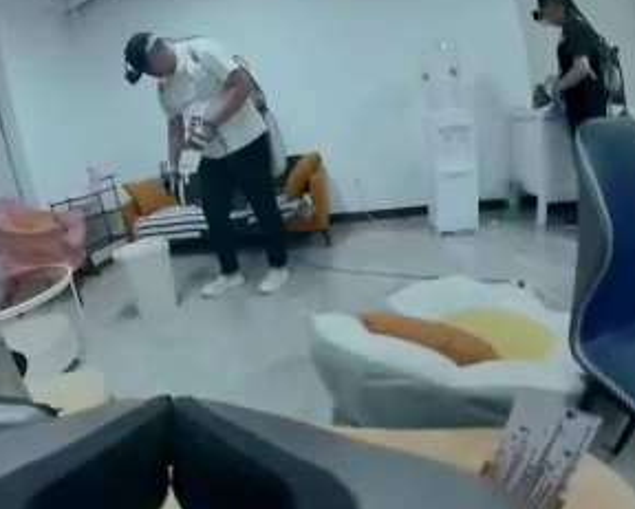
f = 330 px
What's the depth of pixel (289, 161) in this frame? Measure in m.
Around 2.76m

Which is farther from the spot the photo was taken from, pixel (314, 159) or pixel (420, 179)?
Pixel (420, 179)

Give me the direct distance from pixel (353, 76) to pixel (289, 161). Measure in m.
Around 0.88m

